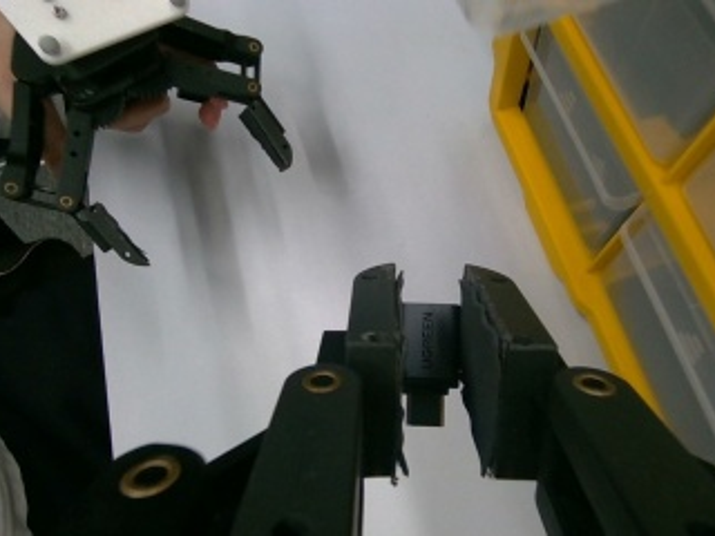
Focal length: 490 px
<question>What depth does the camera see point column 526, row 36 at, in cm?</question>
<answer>Looks like 24.5 cm.</answer>
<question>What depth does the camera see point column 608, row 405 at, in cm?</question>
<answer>Looks like 6.1 cm.</answer>
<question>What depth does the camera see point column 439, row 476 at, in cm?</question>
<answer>Looks like 26.6 cm.</answer>
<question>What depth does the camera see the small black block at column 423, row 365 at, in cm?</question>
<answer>Looks like 8.9 cm.</answer>
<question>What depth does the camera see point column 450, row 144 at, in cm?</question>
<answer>Looks like 34.1 cm.</answer>
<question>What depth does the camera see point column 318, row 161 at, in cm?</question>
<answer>Looks like 34.8 cm.</answer>
